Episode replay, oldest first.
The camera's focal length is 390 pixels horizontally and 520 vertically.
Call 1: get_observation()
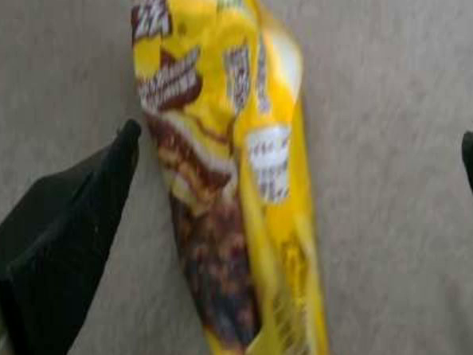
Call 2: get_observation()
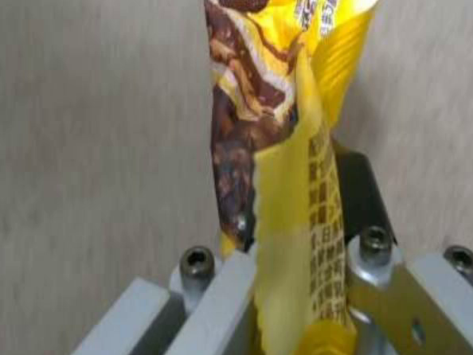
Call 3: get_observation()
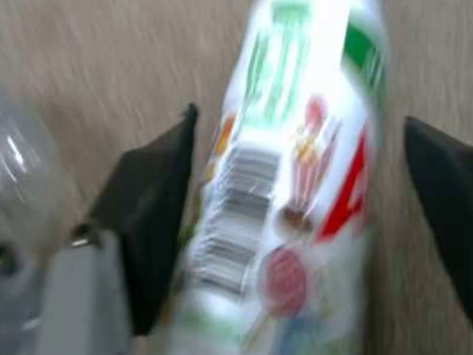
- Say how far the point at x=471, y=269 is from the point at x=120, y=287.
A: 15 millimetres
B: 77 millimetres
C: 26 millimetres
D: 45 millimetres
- B
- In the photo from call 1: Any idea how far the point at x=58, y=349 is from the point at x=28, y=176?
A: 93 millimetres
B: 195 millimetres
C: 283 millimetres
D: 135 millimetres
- A
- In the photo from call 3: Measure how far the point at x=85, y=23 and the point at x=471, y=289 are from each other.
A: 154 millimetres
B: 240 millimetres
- A
